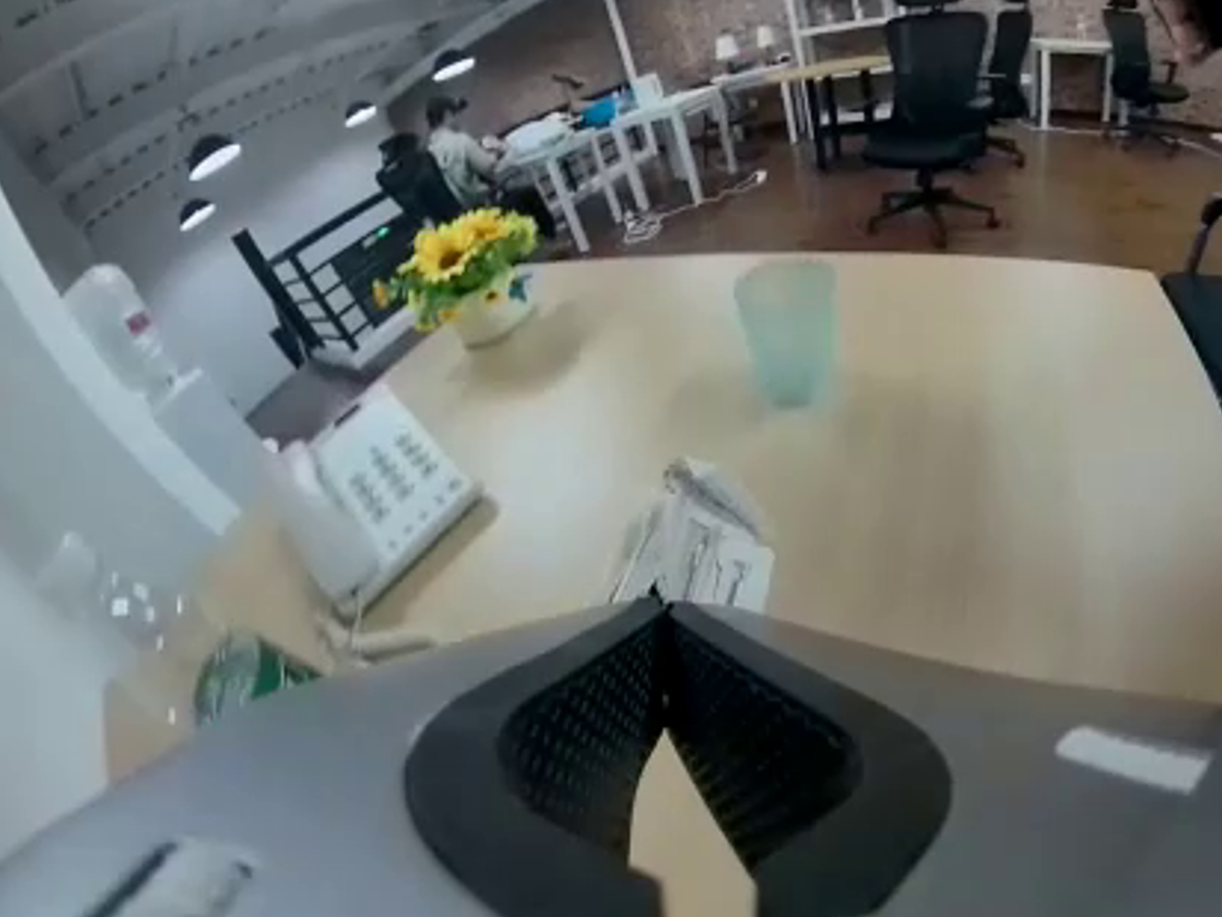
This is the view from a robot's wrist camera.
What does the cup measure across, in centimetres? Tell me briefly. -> 7.1 cm
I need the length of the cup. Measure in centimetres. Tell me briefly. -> Maybe 12.1 cm.
